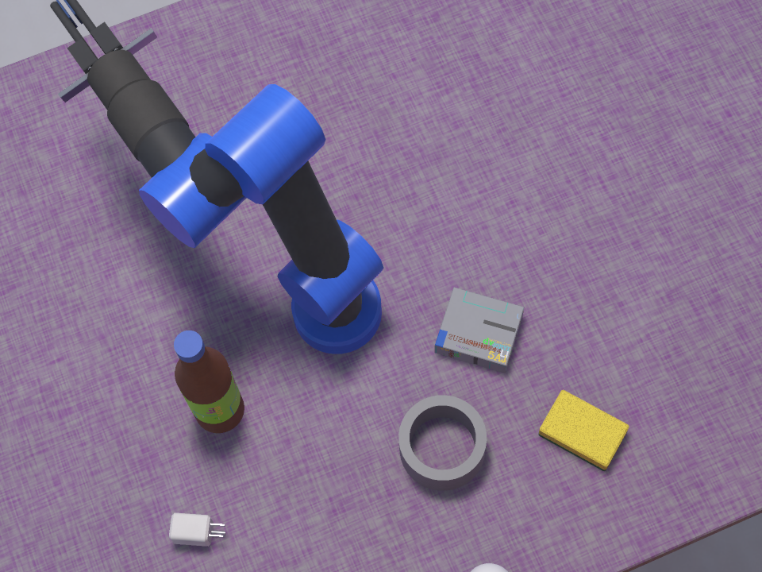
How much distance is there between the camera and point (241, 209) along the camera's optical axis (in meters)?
1.77

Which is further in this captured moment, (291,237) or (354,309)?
(354,309)

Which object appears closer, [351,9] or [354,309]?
[354,309]

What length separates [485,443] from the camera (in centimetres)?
159.3

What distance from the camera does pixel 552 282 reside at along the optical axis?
5.630ft

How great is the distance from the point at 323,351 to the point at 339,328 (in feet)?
0.13

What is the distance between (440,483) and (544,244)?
33.9 cm

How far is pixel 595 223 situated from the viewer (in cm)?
174.4

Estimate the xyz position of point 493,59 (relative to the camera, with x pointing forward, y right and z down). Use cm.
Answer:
(183.6, 14.7, -29.6)

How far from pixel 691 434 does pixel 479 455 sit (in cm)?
25.7

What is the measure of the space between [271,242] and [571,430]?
440mm

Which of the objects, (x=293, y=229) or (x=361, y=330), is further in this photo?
(x=361, y=330)

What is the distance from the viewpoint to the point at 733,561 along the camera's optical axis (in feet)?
8.09

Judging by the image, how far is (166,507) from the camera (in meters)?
1.63

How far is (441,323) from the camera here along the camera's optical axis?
5.480ft

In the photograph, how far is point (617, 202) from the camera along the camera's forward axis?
1.75 metres

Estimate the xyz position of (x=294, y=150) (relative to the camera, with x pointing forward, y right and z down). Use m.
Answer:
(1.376, -0.085, -0.133)
